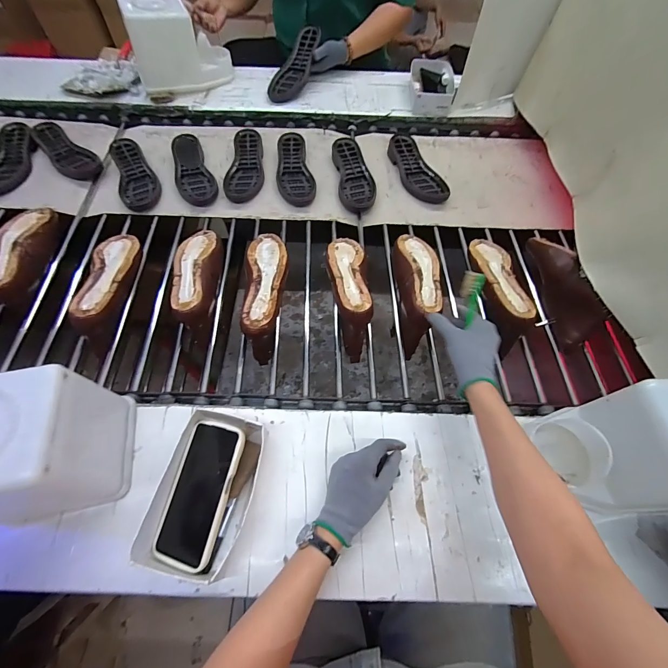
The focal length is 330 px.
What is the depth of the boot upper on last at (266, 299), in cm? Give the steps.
Opposite edges: (271, 233), (260, 364)
Actual span ≈ 26.2 cm
Span in the image = √((271 - 260)² + (364 - 233)²) = 131 px
Depth = focal length · actual span / span in the image = 330 · 26.2 / 131 = 66.0 cm
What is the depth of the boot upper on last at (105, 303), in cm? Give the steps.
Opposite edges: (133, 236), (92, 349)
Actual span ≈ 23.1 cm
Span in the image = √((133 - 92)² + (349 - 236)²) = 120 px
Depth = focal length · actual span / span in the image = 330 · 23.1 / 120 = 63.5 cm
